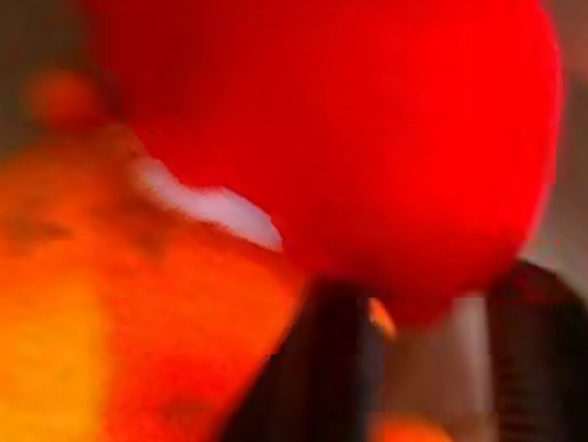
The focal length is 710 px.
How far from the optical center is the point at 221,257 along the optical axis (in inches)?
4.42

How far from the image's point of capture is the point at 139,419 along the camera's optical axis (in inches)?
4.29

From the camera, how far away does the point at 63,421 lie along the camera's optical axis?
0.108 meters

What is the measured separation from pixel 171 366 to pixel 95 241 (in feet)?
0.079

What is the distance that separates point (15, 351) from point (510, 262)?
75 millimetres

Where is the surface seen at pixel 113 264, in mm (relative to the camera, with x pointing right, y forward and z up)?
(-29, 117, -7)

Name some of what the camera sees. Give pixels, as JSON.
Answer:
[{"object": "red plush toy", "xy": [312, 54]}]

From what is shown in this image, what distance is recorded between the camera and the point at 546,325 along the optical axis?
0.252ft

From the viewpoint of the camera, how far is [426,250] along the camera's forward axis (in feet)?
0.296

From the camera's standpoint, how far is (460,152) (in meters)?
0.089

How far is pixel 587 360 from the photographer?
0.073m

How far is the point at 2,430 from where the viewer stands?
0.352 ft

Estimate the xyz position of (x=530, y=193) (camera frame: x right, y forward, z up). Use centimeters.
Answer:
(3.0, 8.7, 0.4)
